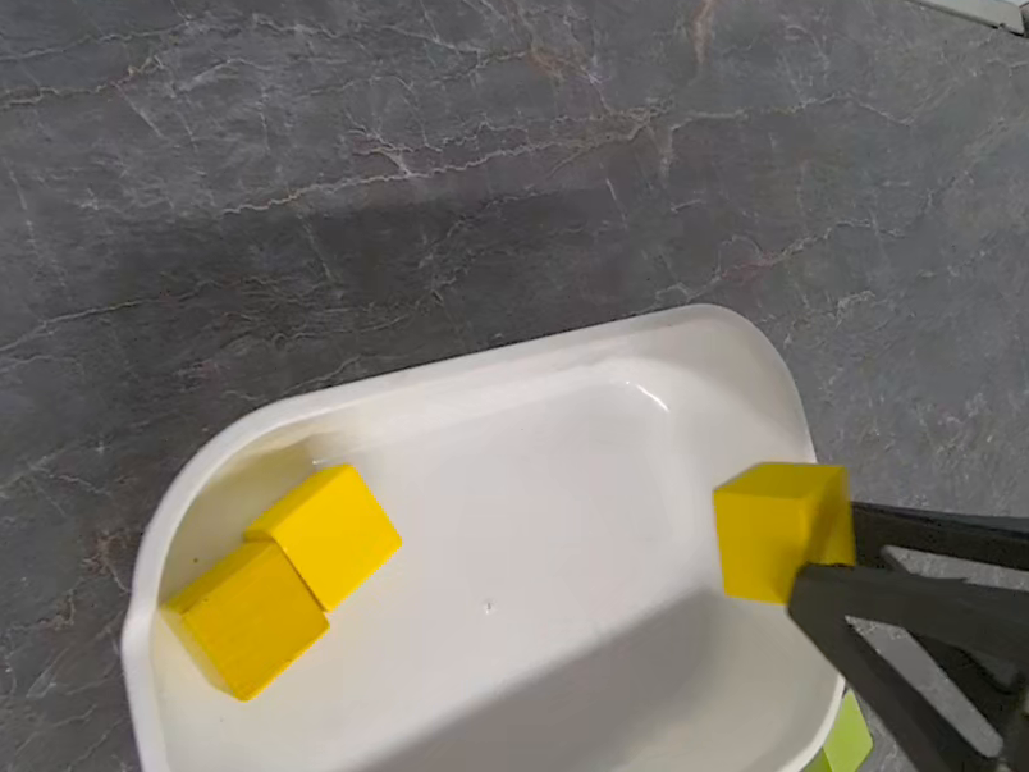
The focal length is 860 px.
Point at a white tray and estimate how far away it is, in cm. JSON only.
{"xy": [533, 720], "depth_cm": 31.8}
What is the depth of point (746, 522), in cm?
24.3
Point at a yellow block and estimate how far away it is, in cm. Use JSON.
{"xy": [328, 522], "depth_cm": 25.3}
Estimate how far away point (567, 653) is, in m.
0.332
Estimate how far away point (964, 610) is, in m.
0.199
